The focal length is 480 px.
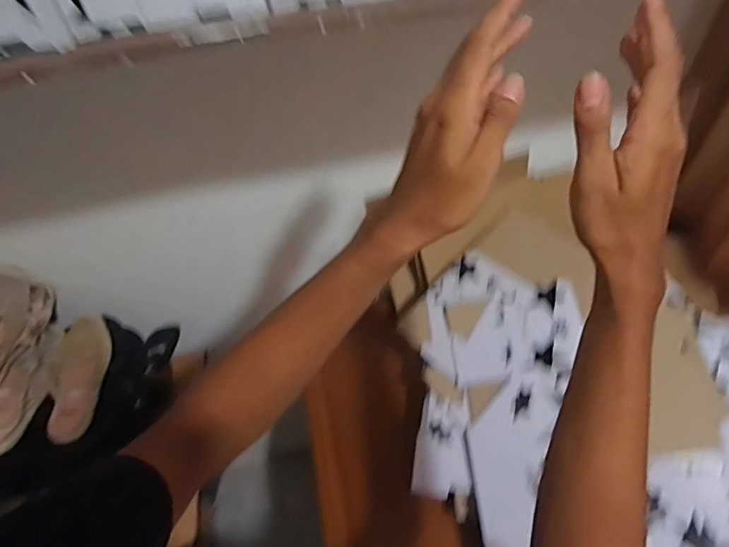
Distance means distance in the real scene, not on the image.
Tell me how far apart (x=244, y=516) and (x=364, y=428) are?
0.829 meters

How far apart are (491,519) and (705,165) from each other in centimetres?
68.1

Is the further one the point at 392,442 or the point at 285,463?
the point at 285,463

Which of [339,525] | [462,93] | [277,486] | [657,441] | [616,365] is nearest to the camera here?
[462,93]

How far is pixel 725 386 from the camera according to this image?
72.4 cm

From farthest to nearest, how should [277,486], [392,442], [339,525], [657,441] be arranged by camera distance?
[277,486], [392,442], [339,525], [657,441]

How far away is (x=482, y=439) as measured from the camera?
0.737 meters

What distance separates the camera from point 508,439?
28.29 inches

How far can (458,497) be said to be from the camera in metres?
0.735

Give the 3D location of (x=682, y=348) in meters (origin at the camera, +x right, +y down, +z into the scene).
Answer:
(0.464, 0.110, 0.704)

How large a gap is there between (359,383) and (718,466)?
1.909 ft

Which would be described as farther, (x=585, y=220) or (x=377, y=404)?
(x=377, y=404)

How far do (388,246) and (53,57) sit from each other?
0.278m

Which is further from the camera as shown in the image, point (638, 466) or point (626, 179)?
point (638, 466)

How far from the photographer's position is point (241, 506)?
4.935 ft

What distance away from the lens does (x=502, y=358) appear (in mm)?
768

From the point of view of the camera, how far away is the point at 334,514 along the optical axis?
79.4 centimetres

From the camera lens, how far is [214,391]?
366 mm

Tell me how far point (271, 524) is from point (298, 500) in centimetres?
10.4

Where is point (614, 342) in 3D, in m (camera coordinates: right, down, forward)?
(0.165, 0.046, 0.319)

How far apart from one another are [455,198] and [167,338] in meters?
0.893

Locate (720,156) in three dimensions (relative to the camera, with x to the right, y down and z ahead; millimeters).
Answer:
(580, -190, 786)

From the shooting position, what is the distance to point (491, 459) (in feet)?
2.364
